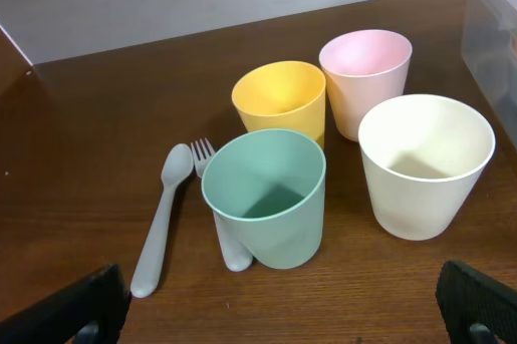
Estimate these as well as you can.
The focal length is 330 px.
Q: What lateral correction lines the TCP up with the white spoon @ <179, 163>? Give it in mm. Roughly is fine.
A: left: 109
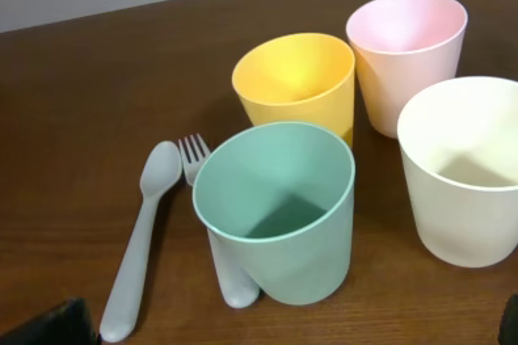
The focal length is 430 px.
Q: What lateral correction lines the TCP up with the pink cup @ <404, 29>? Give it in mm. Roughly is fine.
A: right: 74
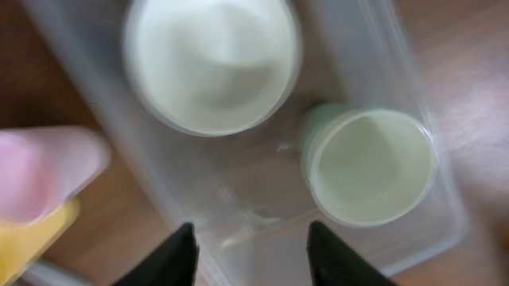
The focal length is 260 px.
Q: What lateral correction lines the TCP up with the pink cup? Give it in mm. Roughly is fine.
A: left: 158
